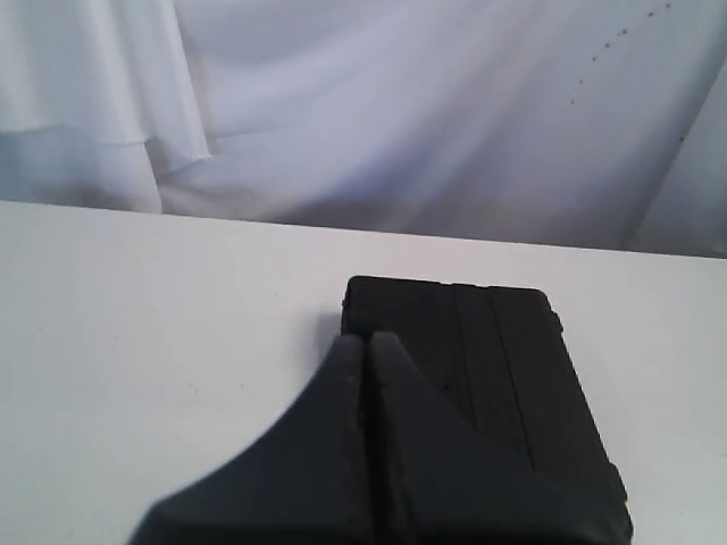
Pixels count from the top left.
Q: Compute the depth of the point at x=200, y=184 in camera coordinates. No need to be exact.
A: 92 centimeters
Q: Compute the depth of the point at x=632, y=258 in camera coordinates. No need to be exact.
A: 75 centimeters
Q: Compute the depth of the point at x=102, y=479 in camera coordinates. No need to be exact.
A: 45 centimeters
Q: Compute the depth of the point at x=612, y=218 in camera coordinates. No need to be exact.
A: 94 centimeters
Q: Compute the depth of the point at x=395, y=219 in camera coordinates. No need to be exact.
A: 95 centimeters
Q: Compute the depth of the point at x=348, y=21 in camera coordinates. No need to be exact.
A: 77 centimeters
